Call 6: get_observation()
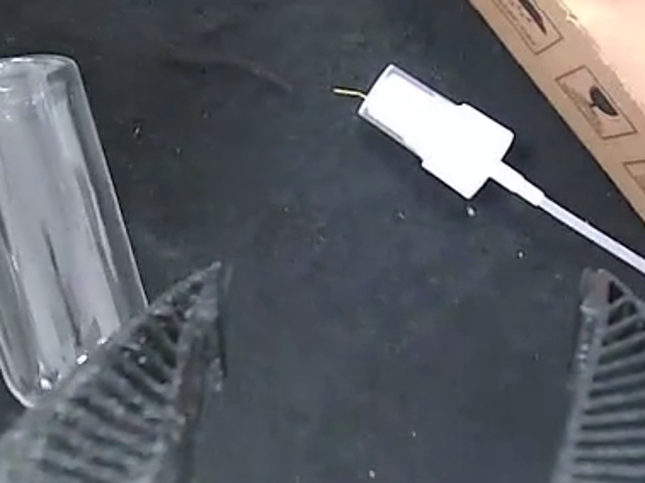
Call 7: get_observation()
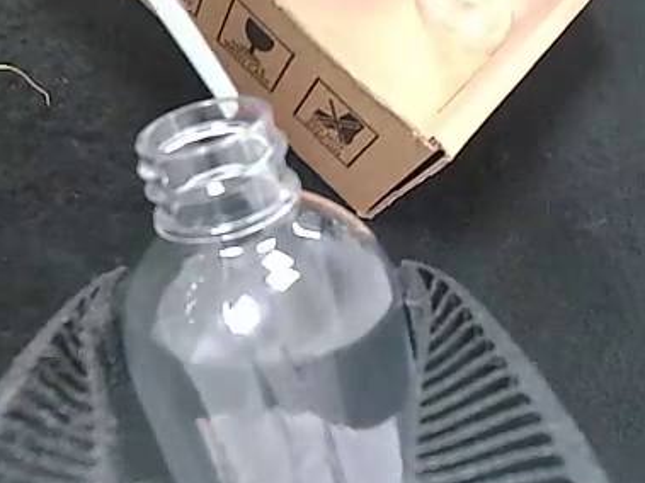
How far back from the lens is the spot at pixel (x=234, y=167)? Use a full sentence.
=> The range from the camera to the spot at pixel (x=234, y=167) is 5 inches.
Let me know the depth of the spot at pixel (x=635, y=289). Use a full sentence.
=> From where the picture was taken, the spot at pixel (x=635, y=289) is about 10 inches away.
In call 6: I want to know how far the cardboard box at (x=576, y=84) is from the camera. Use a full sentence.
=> Measured from the camera, the cardboard box at (x=576, y=84) is 8 inches away.
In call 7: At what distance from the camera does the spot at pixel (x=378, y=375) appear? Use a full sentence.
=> The spot at pixel (x=378, y=375) lies at roughly 5 inches from the camera.
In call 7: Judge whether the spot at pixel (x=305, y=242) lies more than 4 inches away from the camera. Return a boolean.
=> true
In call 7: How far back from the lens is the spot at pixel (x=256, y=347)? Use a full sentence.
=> Seen from the camera, the spot at pixel (x=256, y=347) lies at a depth of 5 inches.
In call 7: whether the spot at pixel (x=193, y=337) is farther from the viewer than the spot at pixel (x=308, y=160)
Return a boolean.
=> false
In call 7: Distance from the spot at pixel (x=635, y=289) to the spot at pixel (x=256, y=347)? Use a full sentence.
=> The 3D distance between the spot at pixel (x=256, y=347) and the spot at pixel (x=635, y=289) comes to 7 inches.
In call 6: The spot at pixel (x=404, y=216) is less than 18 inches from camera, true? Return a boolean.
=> true
